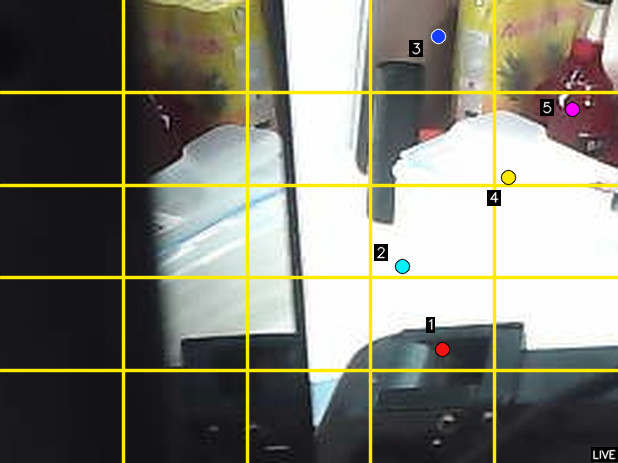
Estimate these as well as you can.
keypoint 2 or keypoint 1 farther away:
keypoint 2
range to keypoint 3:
1089 millimetres
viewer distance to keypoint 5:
1049 millimetres
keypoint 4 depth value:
898 millimetres
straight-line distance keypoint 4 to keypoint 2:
140 millimetres
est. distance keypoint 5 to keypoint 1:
767 millimetres
